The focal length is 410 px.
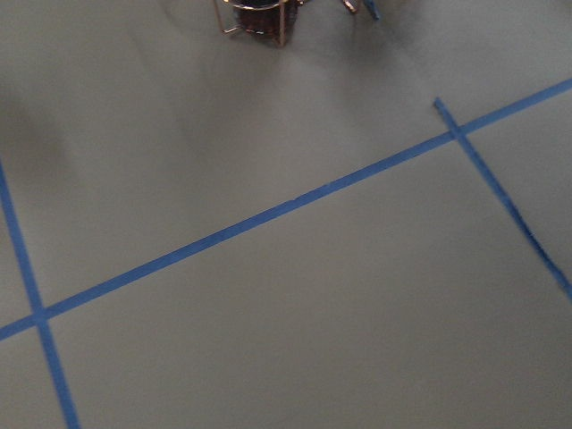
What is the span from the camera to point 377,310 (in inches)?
13.42

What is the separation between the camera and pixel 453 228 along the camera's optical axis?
0.360 m

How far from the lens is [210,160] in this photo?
385 millimetres

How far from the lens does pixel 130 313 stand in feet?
1.133

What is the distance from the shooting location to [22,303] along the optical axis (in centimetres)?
35.0

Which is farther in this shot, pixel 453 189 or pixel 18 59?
pixel 18 59

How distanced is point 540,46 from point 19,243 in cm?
53.0

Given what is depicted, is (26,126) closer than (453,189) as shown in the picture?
No

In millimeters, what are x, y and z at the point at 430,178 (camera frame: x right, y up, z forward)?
(130, 34, 374)

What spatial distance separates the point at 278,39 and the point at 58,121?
22.9 centimetres

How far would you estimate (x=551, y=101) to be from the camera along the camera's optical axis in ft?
1.295

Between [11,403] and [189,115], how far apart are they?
285mm

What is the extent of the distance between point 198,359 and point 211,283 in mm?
61

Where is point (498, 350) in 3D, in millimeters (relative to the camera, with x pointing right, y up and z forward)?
(169, -107, 329)

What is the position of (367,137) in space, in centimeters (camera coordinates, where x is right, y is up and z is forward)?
(7.6, 7.4, 38.7)

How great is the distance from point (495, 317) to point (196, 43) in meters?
0.378

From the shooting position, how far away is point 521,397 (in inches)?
12.53

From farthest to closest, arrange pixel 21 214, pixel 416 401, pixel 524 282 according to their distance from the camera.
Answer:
pixel 21 214 → pixel 524 282 → pixel 416 401

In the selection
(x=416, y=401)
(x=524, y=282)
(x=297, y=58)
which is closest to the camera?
(x=416, y=401)

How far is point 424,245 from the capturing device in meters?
0.355

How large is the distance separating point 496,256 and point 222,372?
9.72 inches

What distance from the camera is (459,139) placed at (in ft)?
1.261

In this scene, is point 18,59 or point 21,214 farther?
point 18,59
